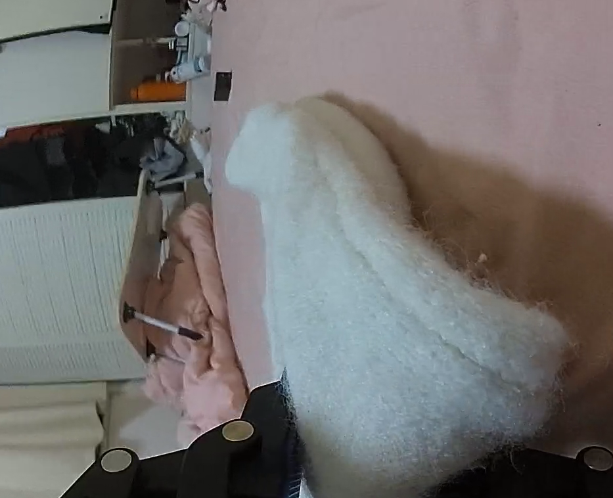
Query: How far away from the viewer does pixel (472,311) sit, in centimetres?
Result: 6.7 centimeters
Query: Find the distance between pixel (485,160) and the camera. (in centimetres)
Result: 10.7 centimeters
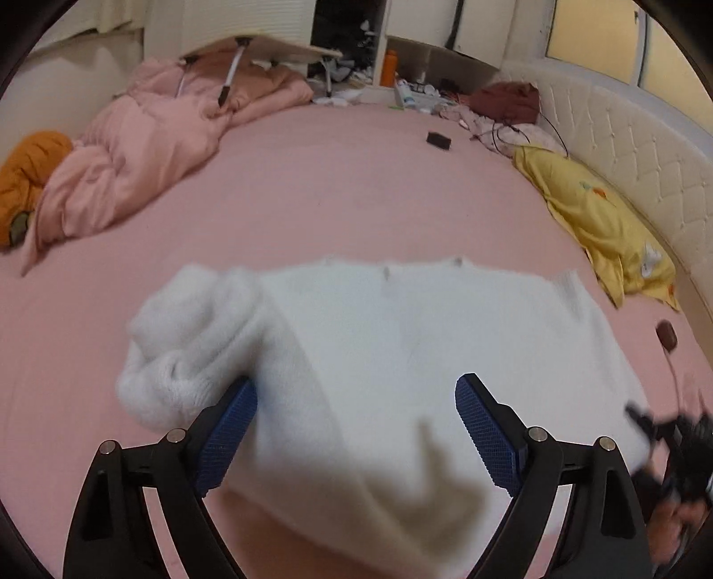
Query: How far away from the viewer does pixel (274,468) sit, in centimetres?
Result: 12.5 centimeters
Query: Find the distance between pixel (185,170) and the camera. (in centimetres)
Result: 39.3 centimeters
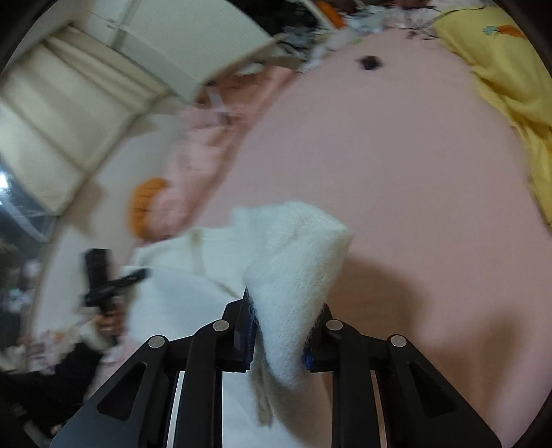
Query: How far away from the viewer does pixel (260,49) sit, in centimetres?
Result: 74.4 centimeters
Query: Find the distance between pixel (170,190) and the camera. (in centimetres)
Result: 76.9 centimeters
